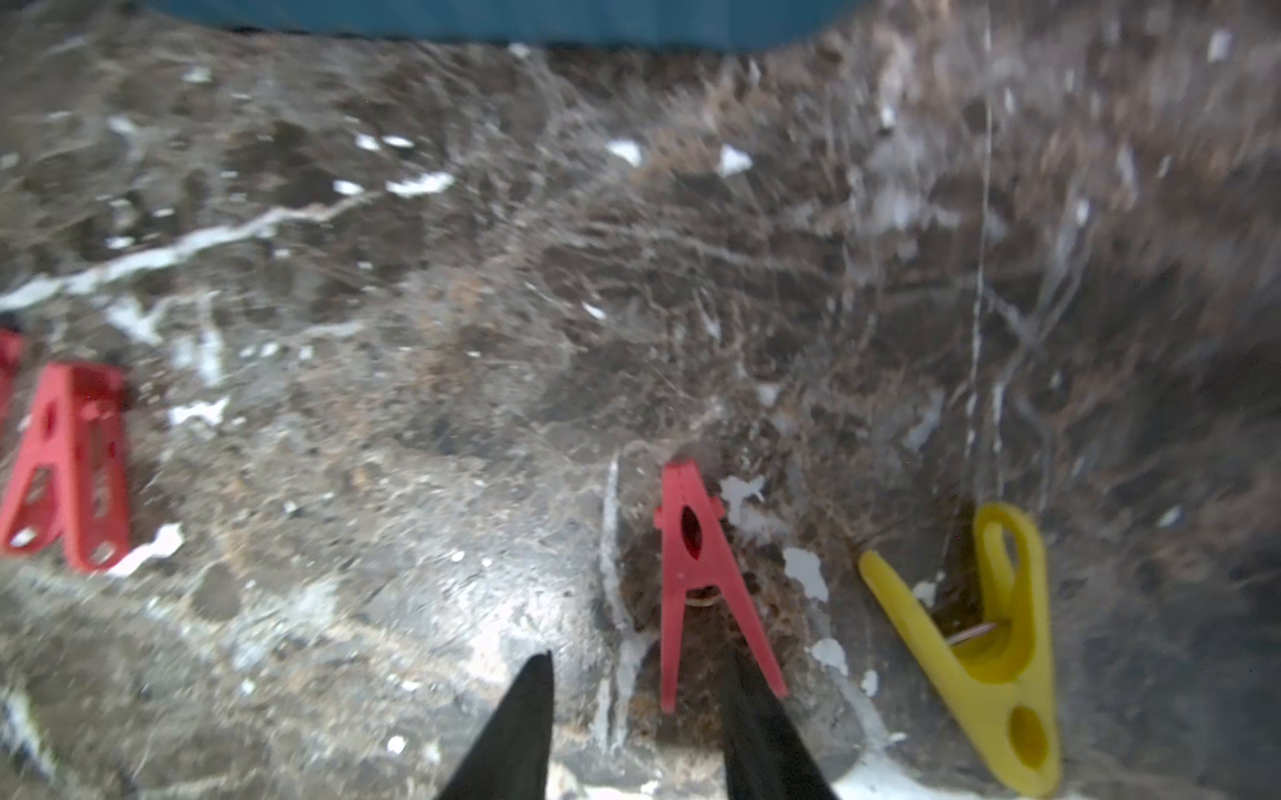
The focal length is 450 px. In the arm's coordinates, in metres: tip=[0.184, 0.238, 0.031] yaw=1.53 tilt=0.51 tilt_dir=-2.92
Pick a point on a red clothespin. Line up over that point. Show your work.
Red clothespin: pixel (686, 554)
Going straight down, the gripper lands at: (648, 620)
Offset right in the picture: about 0.010 m
Offset up in the picture: about 0.019 m
Picture right, in the arm's axes = (cos(yaw), sin(yaw)) = (cos(1.53), sin(1.53)) = (0.041, 0.999)
Picture up, in the arm's axes = (-sin(yaw), cos(yaw)) = (-0.999, 0.041)
Move = offset right * picture right + offset up * picture up = 0.010 * (0.041, 0.999) + 0.019 * (-0.999, 0.041) = (-0.019, 0.011) m
Target = tip + move = (0.184, 0.238) + (-0.019, 0.011) = (0.165, 0.249) m
Length of the move = sqrt((-0.019)^2 + 0.011^2) = 0.022 m
Lined up to begin with (within 0.02 m)? 0.022 >= 0.02, so no
